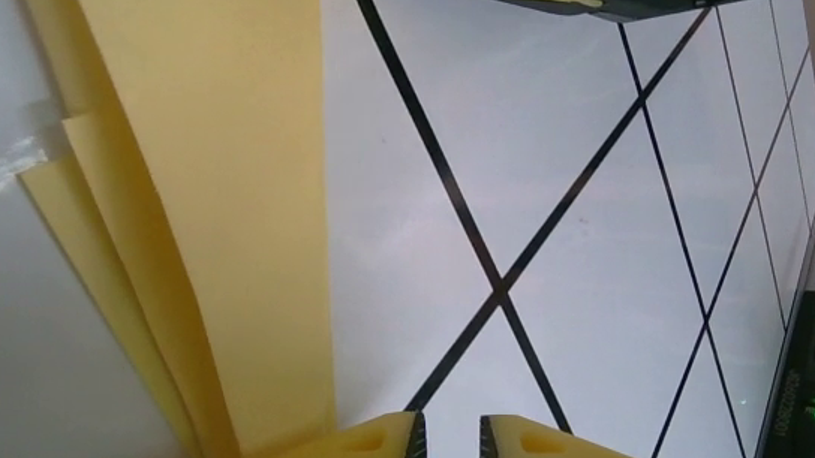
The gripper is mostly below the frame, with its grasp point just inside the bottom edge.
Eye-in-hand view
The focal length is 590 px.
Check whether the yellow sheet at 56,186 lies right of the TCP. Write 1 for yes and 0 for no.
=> 0
